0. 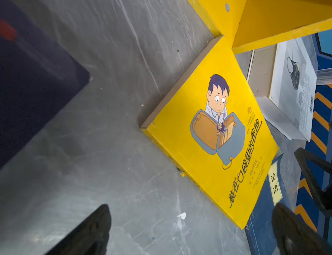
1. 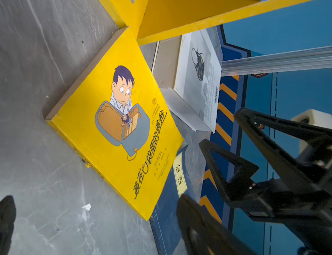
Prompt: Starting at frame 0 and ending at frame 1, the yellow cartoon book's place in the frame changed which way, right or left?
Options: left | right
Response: left

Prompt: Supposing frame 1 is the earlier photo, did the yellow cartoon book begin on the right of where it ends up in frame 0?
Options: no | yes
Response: no

